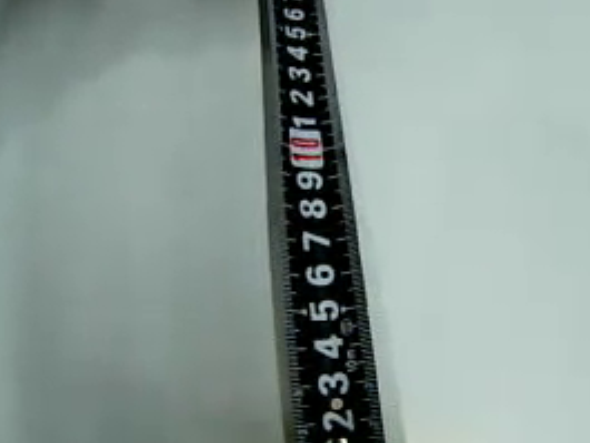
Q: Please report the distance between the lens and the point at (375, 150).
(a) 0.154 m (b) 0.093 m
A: (a)
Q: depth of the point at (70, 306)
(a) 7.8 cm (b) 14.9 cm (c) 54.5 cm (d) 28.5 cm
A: (b)
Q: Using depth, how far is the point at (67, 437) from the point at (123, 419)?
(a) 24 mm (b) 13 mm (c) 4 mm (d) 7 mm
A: (a)
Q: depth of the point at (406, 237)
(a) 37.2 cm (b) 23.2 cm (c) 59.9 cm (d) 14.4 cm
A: (d)
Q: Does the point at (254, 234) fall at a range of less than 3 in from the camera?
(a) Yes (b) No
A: (b)
